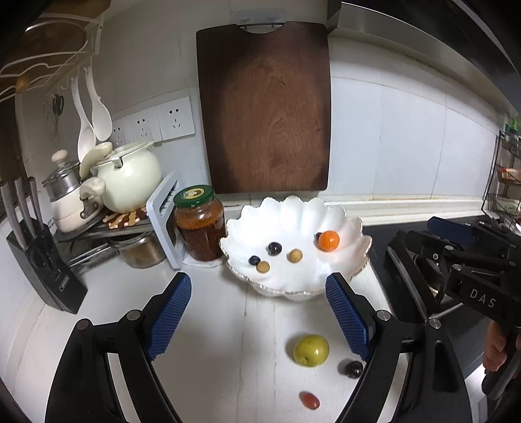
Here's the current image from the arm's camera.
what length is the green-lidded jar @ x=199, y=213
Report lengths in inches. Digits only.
6.3
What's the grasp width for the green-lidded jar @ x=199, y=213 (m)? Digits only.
0.092
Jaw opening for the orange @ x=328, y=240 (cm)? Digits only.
4.4
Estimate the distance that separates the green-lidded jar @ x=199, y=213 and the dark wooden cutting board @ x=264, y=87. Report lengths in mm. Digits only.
277
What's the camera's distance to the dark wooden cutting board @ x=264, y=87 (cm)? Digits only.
33.0
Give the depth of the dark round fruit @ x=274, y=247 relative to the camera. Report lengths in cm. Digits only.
39.8
